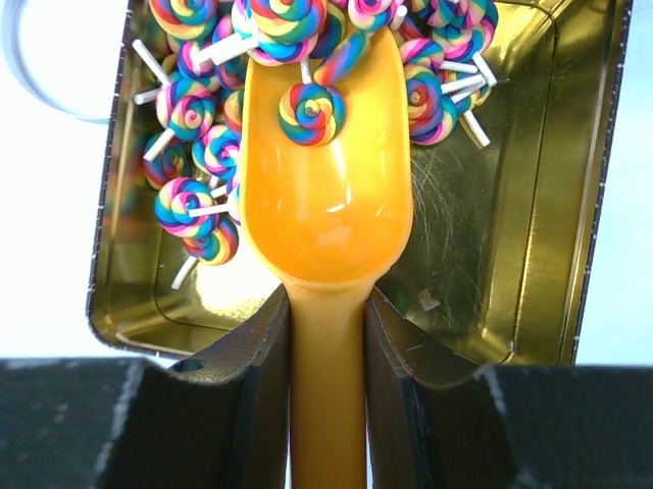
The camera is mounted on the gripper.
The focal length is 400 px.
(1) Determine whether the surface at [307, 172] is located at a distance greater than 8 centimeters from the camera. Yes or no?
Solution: Yes
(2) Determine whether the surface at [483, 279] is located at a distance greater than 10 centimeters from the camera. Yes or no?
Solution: Yes
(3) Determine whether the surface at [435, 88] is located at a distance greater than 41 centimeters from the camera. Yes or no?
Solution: No
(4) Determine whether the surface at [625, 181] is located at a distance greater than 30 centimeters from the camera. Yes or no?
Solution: No
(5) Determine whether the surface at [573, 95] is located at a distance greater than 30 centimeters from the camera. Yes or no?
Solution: No
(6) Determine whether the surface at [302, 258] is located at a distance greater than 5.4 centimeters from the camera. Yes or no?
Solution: Yes
